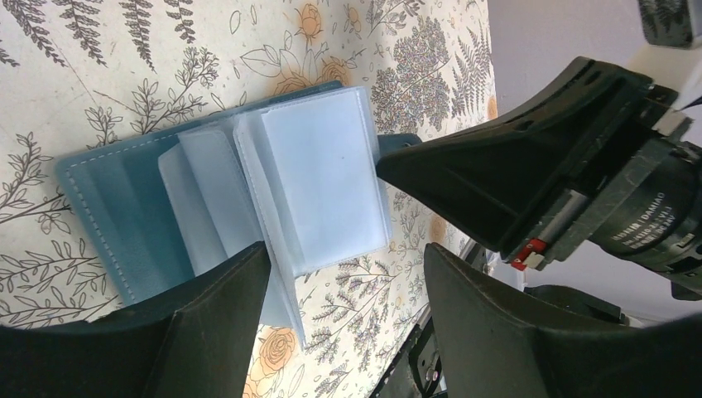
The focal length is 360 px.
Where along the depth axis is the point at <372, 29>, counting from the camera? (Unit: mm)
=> 264mm
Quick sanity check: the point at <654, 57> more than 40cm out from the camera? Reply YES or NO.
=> NO
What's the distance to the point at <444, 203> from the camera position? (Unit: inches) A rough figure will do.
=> 8in
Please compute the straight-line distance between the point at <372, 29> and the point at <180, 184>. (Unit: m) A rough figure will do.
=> 0.19m
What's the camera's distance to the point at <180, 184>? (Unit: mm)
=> 151mm
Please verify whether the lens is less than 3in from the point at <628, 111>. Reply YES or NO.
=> NO
